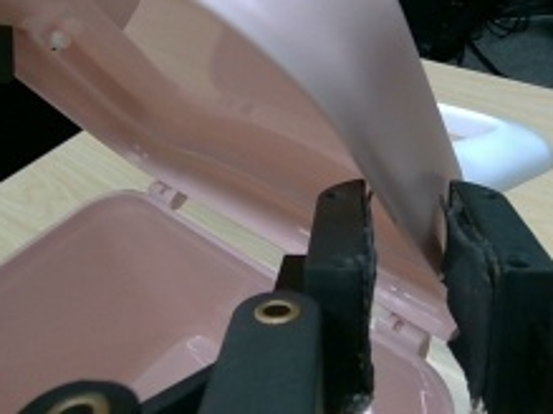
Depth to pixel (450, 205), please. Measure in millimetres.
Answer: 103 millimeters.
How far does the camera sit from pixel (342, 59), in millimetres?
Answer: 82 millimeters.
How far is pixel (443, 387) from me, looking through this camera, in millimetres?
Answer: 176 millimeters.
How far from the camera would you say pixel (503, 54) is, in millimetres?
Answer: 1676 millimeters.
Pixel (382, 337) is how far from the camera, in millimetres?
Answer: 194 millimeters.
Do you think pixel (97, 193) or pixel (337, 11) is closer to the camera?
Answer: Pixel (337, 11).
